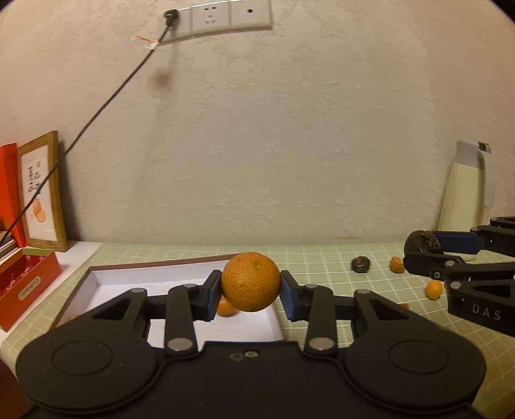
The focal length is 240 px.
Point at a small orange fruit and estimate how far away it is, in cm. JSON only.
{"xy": [251, 281], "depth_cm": 13.3}
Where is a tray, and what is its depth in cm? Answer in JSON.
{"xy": [100, 284], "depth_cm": 40.0}
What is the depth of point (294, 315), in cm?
10.7
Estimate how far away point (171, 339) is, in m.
0.062
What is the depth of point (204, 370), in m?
0.051
